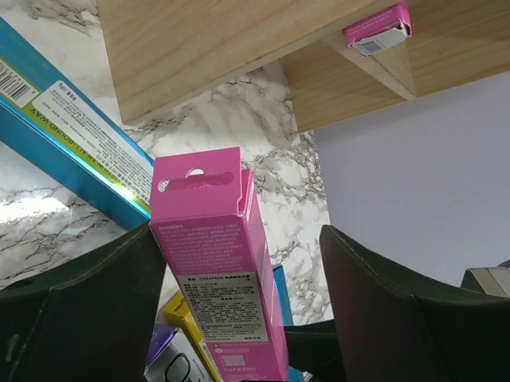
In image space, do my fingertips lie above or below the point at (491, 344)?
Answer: above
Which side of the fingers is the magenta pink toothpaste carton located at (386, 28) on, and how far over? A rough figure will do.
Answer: right: 8cm
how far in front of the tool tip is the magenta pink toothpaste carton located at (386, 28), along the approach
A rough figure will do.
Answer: 11cm
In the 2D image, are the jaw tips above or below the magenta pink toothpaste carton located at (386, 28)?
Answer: below
